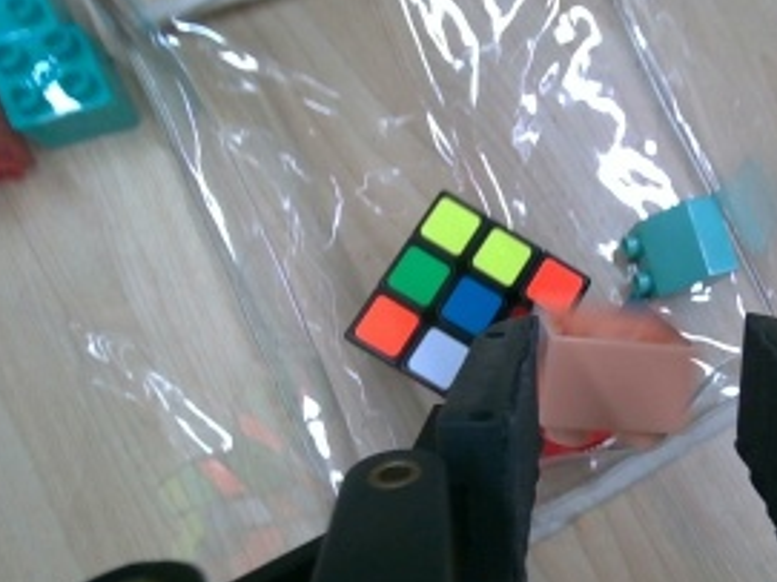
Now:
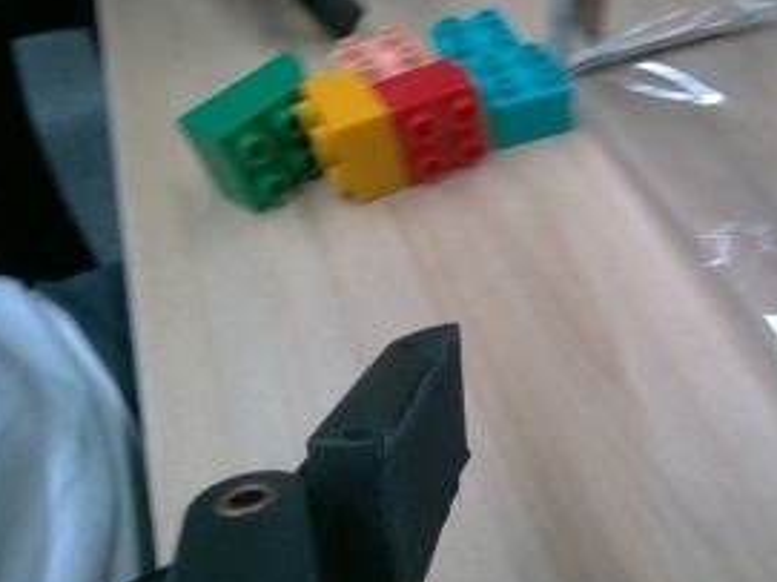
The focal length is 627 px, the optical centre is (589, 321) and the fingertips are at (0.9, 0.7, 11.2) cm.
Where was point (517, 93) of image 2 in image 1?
[45, 109]
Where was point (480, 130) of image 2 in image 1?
[14, 150]
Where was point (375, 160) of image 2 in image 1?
out of view
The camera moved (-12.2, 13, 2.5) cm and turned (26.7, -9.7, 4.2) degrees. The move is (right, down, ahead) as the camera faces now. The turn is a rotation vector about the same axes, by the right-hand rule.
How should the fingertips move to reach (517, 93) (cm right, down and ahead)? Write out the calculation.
In image 1: (45, 109)
Lens distortion: small
Corrected for the turn = (45, 109) rotated by (-26.7, 9.7, -4.2) degrees = (219, 448)
Shift in y = 448 − 93 = 355 px
Pixels from centre = 448 − 321 = 127 px
Depth = (focal length × move down − pixels from centre × move ahead) ÷ shift = (627 × 13 − 127 × 2.5) ÷ 355 = (8151 − 317.5) ÷ 355 = 7833.5 ÷ 355 = 22.1 cm
Right of the camera = (x − centre x) × depth ÷ focal length = (517 − 589) × 22.1 ÷ 627 = -2.5 cm
Down from the camera = (y − centre y) × depth ÷ focal length = (93 − 321) × 22.1 ÷ 627 = -8.0 cm
Offset = (right, down, depth) − fingertips = (-2.5, -8.0, 22.1) − (0.9, 0.7, 11.2) = (-3.4, -8.7, 10.9) cm
Would closing now pinch that exact spot? no
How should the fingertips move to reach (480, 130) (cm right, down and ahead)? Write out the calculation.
In image 1: (14, 150)
Lens distortion: small
Corrected for the turn = (14, 150) rotated by (-26.7, 9.7, -4.2) degrees = (186, 485)
Shift in y = 485 − 130 = 355 px
Pixels from centre = 485 − 321 = 164 px
Depth = (focal length × move down − pixels from centre × move ahead) ÷ shift = (627 × 13 − 164 × 2.5) ÷ 355 = (8151 − 410) ÷ 355 = 7741 ÷ 355 = 21.8 cm
Right of the camera = (x − centre x) × depth ÷ focal length = (480 − 589) × 21.8 ÷ 627 = -3.8 cm
Down from the camera = (y − centre y) × depth ÷ focal length = (130 − 321) × 21.8 ÷ 627 = -6.6 cm
Offset = (right, down, depth) − fingertips = (-3.8, -6.6, 21.8) − (0.9, 0.7, 11.2) = (-4.7, -7.3, 10.6) cm
Would closing now pinch that exact spot? no
